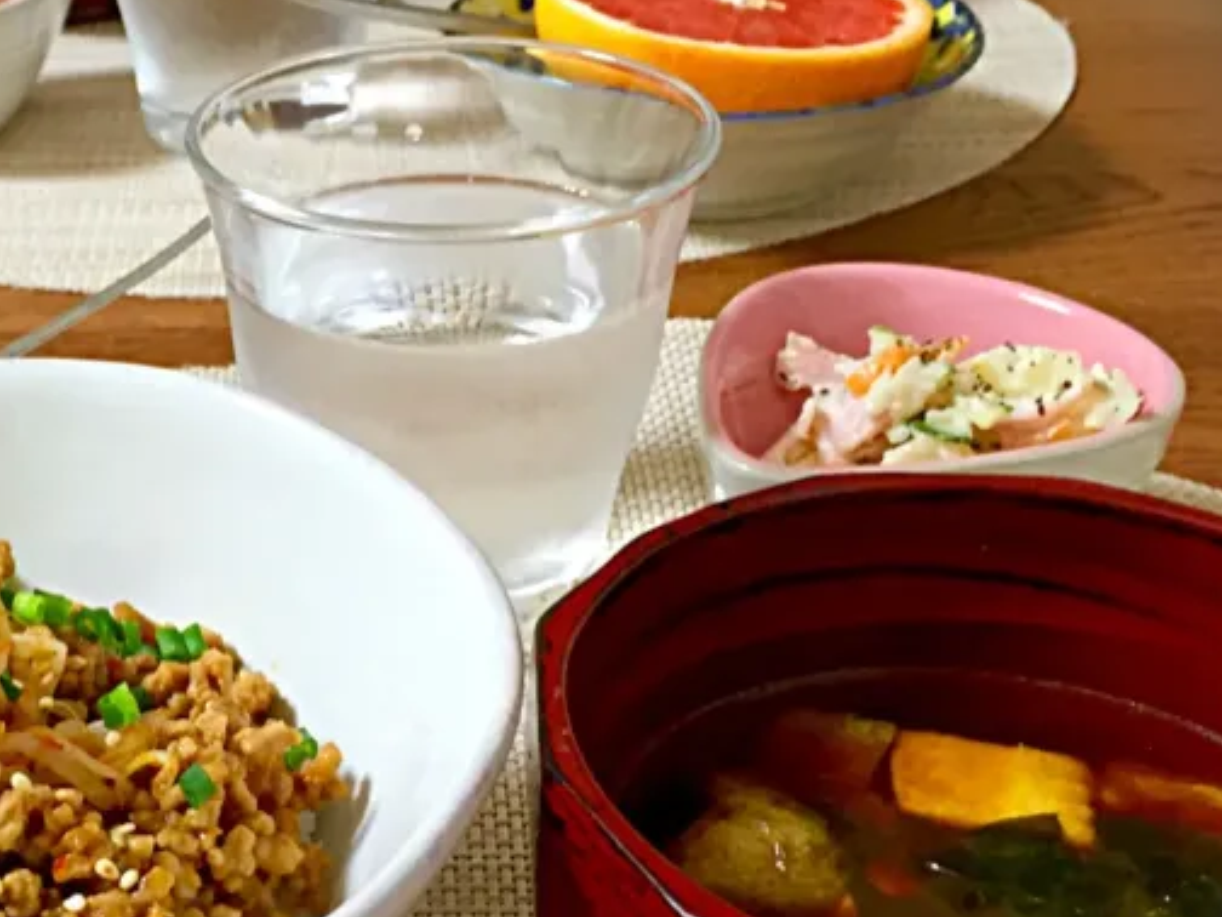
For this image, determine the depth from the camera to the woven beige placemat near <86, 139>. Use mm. 728
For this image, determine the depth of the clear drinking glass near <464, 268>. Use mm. 526
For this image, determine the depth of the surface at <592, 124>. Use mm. 574
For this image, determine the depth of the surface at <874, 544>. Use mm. 440
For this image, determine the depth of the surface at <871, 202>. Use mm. 685
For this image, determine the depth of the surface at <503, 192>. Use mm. 588
